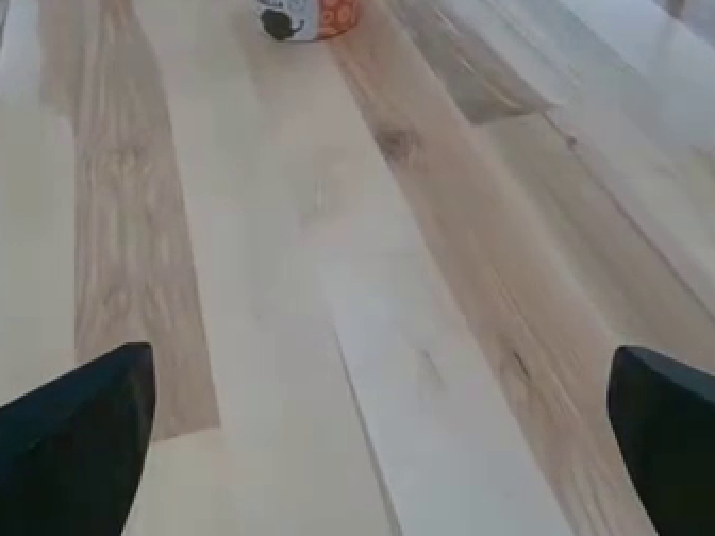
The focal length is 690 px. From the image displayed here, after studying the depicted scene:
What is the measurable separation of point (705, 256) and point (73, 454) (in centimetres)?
23.4

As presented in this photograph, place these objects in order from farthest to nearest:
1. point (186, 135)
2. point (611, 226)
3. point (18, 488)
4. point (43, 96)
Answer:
point (43, 96) > point (186, 135) > point (611, 226) > point (18, 488)

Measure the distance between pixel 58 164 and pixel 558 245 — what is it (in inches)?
8.72

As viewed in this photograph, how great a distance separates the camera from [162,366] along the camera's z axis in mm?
231

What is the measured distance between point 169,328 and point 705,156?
0.223 m

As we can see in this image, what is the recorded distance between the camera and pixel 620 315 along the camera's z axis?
23.5 centimetres

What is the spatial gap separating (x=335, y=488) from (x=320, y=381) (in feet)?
0.120

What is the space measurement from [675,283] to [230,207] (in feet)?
0.557

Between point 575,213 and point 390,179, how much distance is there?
7.5 cm

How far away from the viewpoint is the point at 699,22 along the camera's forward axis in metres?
0.358

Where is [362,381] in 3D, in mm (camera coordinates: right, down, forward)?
(2, 37, 223)

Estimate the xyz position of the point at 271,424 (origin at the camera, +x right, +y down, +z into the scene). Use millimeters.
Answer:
(-27, 49, 214)

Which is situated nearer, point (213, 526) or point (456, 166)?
point (213, 526)

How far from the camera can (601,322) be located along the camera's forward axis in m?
0.233

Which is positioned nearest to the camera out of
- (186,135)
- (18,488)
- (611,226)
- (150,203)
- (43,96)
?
(18,488)

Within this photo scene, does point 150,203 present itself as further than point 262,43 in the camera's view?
No

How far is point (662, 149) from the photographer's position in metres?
0.291

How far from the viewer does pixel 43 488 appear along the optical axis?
0.071 meters

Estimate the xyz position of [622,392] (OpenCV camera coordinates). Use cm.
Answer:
(3.9, 1.9, 10.4)

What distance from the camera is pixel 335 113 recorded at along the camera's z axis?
0.324 metres

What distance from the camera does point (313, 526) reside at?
19.1 centimetres

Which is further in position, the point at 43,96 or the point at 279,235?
the point at 43,96

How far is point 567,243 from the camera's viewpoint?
25.8 centimetres
